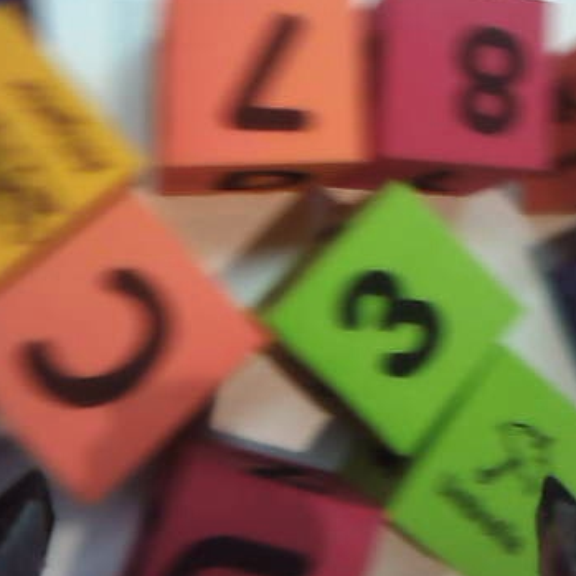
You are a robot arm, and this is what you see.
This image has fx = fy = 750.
1. Trading the positions of the orange block at <98, 350> and the lime-green block at <395, 312>, which of them, the orange block at <98, 350> or the lime-green block at <395, 312>, moves to the left?
A. the orange block
B. the lime-green block
B
2. For someone standing in front of the camera and facing it, is the orange block at <98, 350> to their left or right?
A. right
B. left
A
